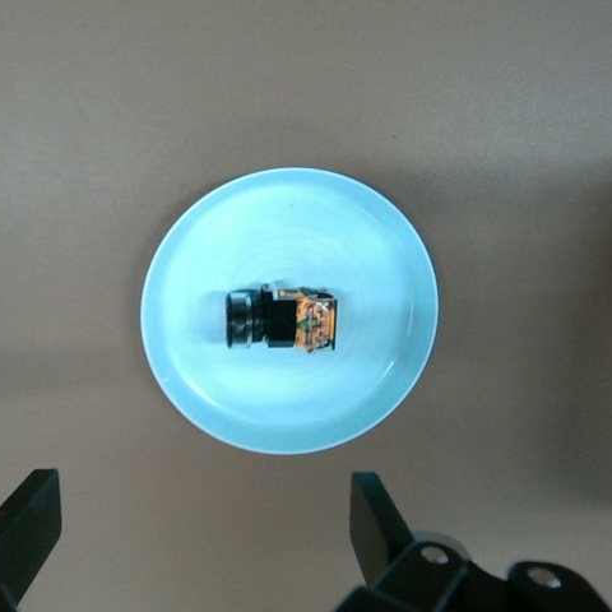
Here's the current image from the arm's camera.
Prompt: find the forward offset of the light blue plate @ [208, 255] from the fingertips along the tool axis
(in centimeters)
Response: 15.6 cm

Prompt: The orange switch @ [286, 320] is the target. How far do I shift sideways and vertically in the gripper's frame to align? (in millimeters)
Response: 40 mm to the right, 45 mm up

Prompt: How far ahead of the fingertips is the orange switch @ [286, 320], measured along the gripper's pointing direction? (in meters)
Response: 0.136 m

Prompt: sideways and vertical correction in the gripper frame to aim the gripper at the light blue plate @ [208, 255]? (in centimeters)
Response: 0.7 cm to the left, 8.4 cm up

